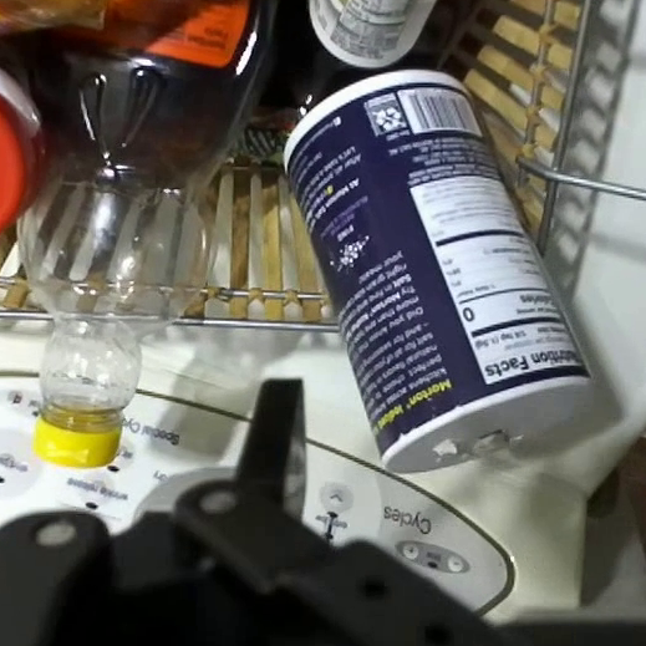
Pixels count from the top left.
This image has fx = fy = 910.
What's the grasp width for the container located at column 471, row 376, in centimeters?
approximately 7.6 cm
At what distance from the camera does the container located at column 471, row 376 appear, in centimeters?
approximately 30.6 cm
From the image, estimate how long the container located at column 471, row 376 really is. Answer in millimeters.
approximately 147 mm
